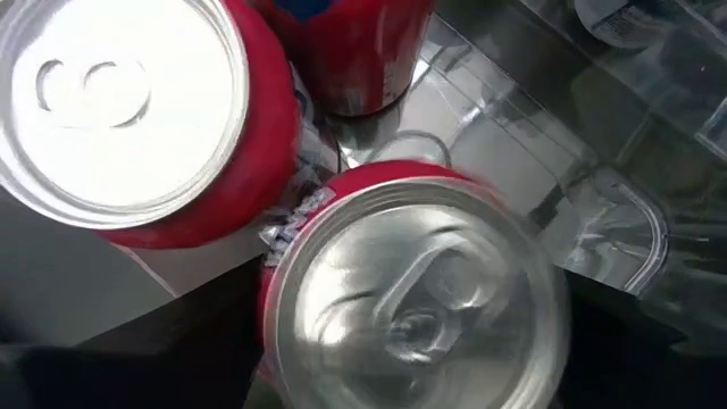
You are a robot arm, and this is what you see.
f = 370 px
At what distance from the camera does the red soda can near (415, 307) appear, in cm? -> 6.8
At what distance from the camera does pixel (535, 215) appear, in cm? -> 19.5
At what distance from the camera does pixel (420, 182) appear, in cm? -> 6.8
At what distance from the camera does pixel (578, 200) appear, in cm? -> 19.5
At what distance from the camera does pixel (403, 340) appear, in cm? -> 6.8
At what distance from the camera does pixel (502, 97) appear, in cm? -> 19.7
